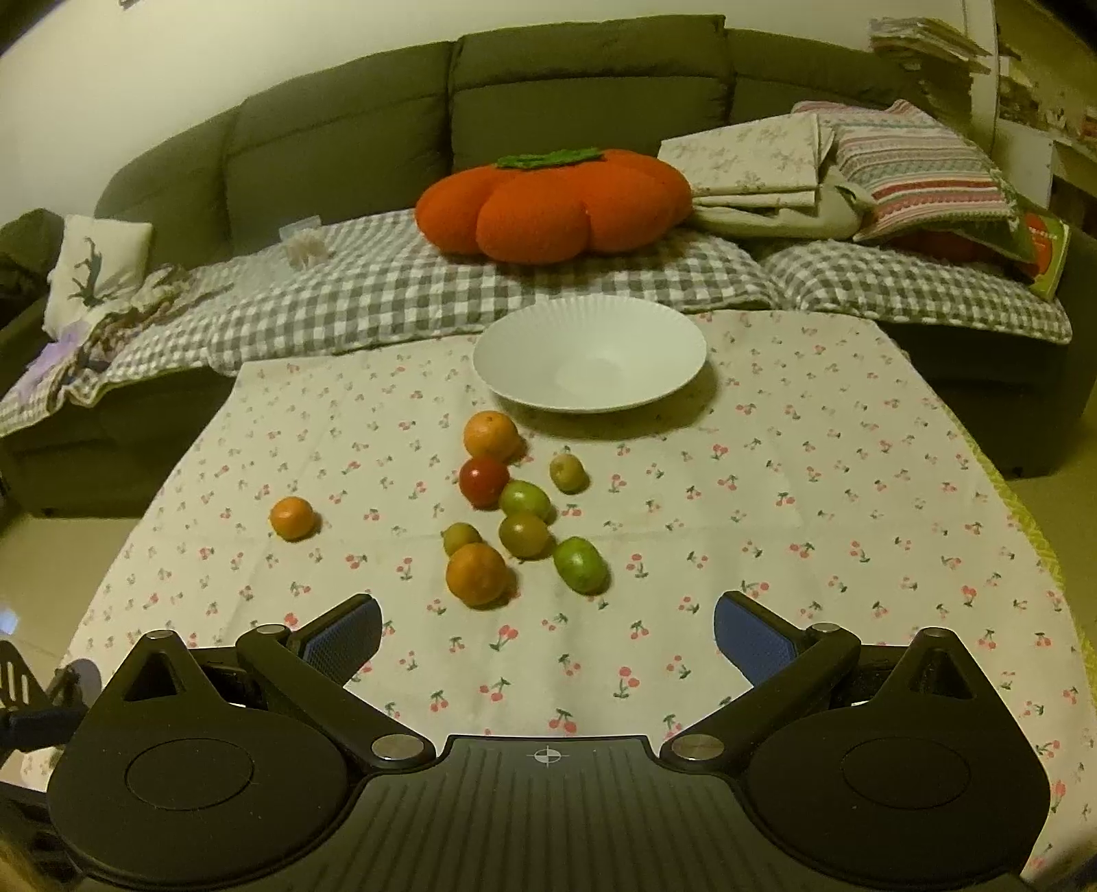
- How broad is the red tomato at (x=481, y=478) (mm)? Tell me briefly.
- Somewhere near 34mm.
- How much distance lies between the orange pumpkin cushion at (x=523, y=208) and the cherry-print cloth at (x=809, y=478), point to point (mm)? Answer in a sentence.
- I get 410mm.
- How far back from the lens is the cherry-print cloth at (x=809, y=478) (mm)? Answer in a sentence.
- The cherry-print cloth at (x=809, y=478) sits about 356mm away.
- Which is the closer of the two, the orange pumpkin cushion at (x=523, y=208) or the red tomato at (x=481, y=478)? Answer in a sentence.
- The red tomato is closer to the camera.
